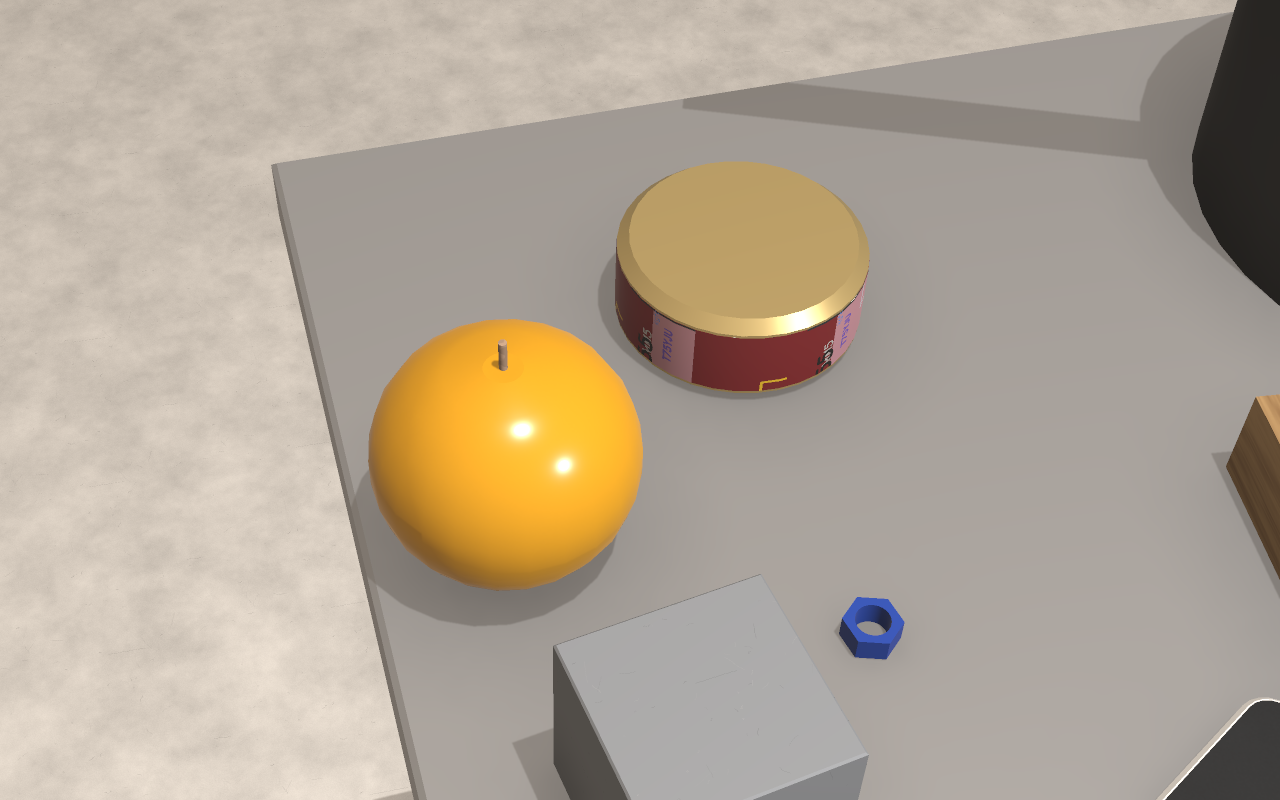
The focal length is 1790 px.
Operator: Camera distance of the nut @ column 874, row 614?
Robot: 21.1 inches
Operator: What is the depth value of the can @ column 740, row 276?
Robot: 23.1 inches
Operator: which one is more distant point column 393, row 451 or point column 13, row 192
Robot: point column 13, row 192
Operator: Please report the distance between the lens and point column 696, row 617.
Robot: 18.3 inches
Operator: How do point column 538, row 94 and point column 682, row 780 compare, which is closer to the camera?
Robot: point column 682, row 780
Operator: Tell me how far into the scene point column 1098, row 559 sits, measured from the camera.
Robot: 21.9 inches
Operator: What is the distance between the nut @ column 874, row 614 and the can @ column 740, row 276, measured point to point?
Robot: 4.8 inches
